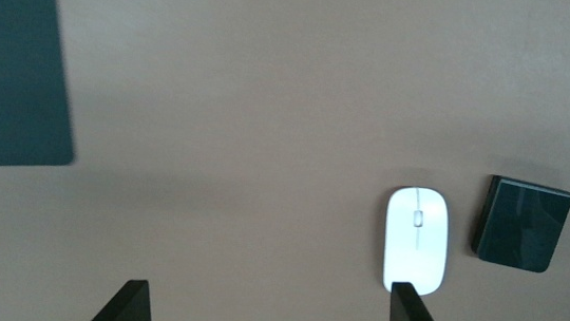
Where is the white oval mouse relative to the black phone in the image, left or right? left
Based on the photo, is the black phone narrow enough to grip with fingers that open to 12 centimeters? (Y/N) Y
